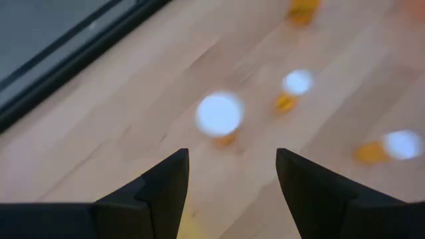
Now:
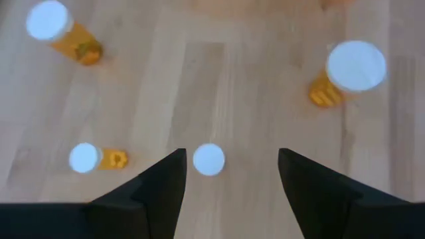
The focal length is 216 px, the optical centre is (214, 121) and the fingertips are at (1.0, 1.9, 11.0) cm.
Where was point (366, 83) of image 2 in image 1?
out of view
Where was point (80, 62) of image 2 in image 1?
[287, 22]
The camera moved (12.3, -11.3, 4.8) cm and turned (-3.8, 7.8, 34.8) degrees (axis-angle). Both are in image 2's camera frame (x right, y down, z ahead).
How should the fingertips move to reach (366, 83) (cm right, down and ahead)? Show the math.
Match in image 1: out of view, so can't triangulate
Depth ≈ 16.9 cm
Right of the camera ≈ 12.1 cm
Down from the camera ≈ -3.0 cm
From the fingertips = (right, down, depth) - fingertips = (12.1, -3.0, 16.9) - (1.0, 1.9, 11.0) = (11.1, -4.9, 5.9) cm
Between the fingers? no
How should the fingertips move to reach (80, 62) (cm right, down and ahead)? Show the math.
Match in image 1: (287, 22)
Lens distortion: small
With the camera's turn undone = (287, 22) rotated by (3.8, -7.8, -34.8) degrees = (185, -9)
Disparity in x = 185 - 80 = 105 px
Pixels from centre = 185 - 214 = -29 px
Depth = (focal length · move right - pixels from centre · move ahead) / disparity = (216 · 12.3 - (-29) · 4.8) / 105 = (2656.8 - (-139.2)) / 105 = 2796 / 105 = 26.6 cm
Right of the camera = (x - centre x) · depth / focal length = (80 - 214) · 26.6 / 216 = -16.5 cm
Down from the camera = (y - centre y) · depth / focal length = (62 - 121) · 26.6 / 216 = -7.3 cm
From the fingertips = (right, down, depth) - fingertips = (-16.5, -7.3, 26.6) - (1.0, 1.9, 11.0) = (-17.5, -9.2, 15.6) cm
Between the fingers? no
